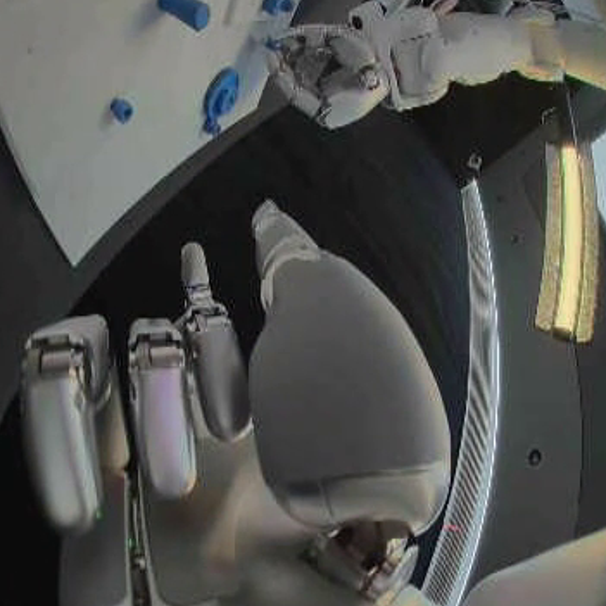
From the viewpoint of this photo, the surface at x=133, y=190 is 20 cm away.
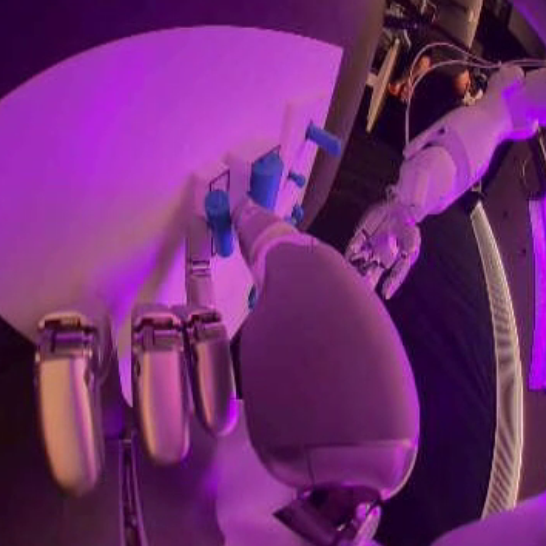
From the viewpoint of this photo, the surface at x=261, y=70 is 12 cm away.
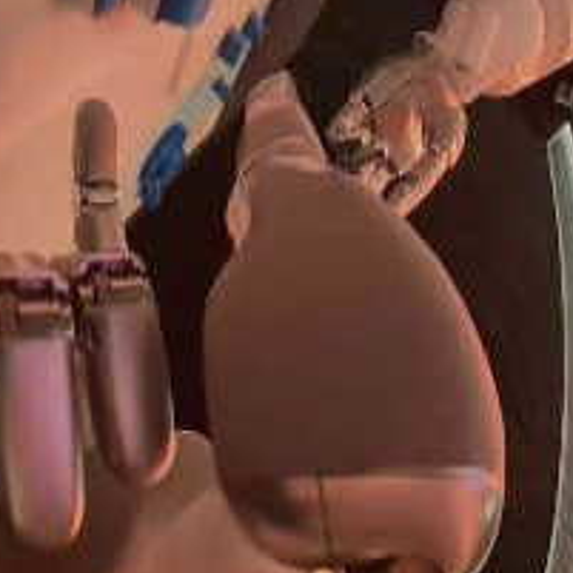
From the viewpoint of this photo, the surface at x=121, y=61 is 17 cm away.
